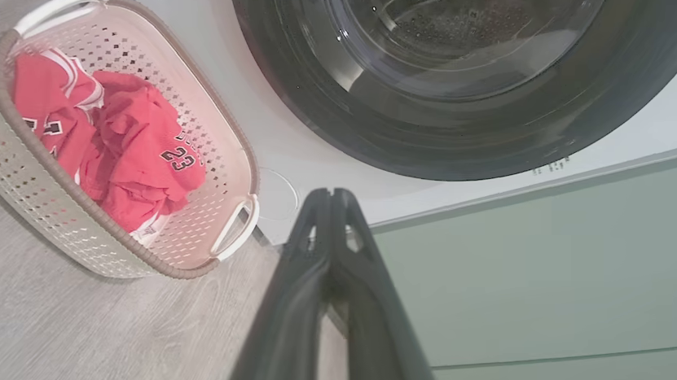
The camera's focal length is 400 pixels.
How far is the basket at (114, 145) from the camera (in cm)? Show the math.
Physical size ≈ 26.0 cm
Opposite edges: (22, 215), (204, 79)
Size in the image = √((204 − 22)² + (215 − 79)²) = 227 px
Distance from the camera = focal length × physical size / size in the image = 400 × 26.0 / 227 = 45.8 cm
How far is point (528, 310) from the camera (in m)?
0.73
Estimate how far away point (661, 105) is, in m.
0.46
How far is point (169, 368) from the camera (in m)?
0.54
